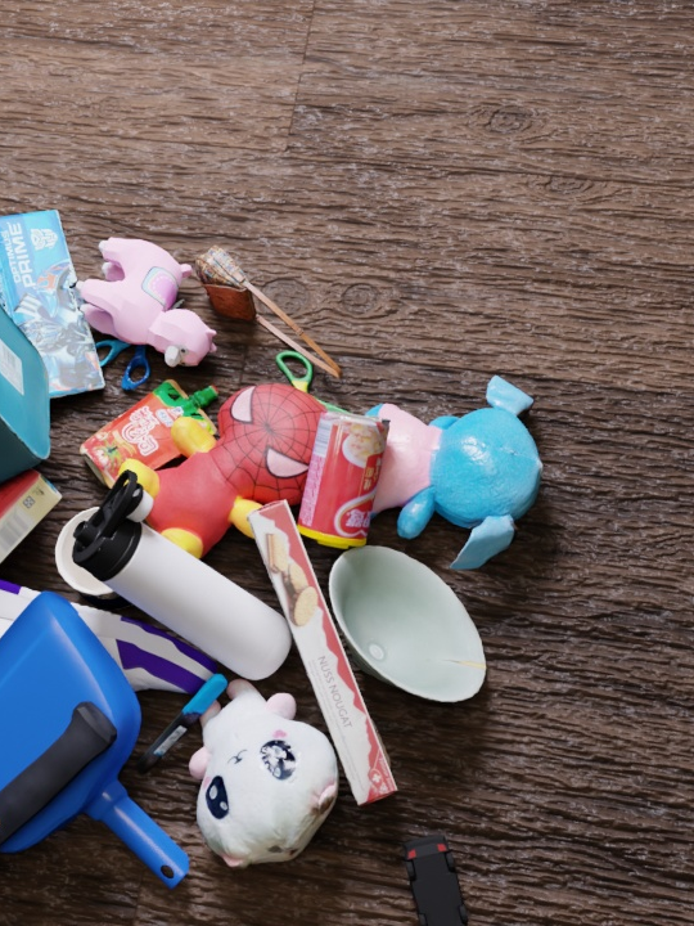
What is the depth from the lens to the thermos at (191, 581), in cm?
106.6
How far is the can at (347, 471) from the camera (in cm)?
110.8
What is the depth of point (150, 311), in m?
1.216
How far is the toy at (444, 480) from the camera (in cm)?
115.5
